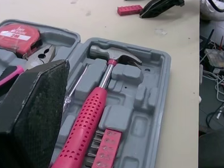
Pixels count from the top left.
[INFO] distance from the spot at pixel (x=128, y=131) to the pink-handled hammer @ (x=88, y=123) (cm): 4.2
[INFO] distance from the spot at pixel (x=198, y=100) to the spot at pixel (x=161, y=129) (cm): 7.7
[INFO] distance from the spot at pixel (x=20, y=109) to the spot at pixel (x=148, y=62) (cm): 25.3
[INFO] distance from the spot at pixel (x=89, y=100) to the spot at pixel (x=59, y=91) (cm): 14.9
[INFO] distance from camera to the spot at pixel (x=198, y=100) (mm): 278
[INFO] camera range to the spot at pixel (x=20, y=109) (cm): 6.1
